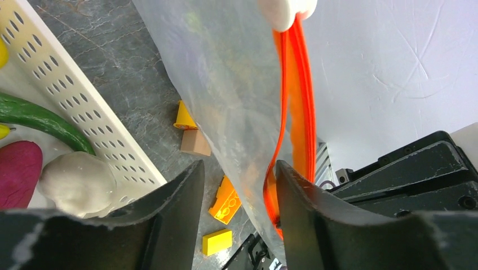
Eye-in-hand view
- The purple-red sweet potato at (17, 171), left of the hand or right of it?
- left
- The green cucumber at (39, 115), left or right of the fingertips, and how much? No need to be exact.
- left by 6 in
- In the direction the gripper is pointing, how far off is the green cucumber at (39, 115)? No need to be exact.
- roughly 2 in
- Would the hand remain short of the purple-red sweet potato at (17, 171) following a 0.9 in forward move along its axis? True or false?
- false
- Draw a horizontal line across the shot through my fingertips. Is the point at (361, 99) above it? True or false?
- true
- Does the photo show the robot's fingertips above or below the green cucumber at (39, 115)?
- below
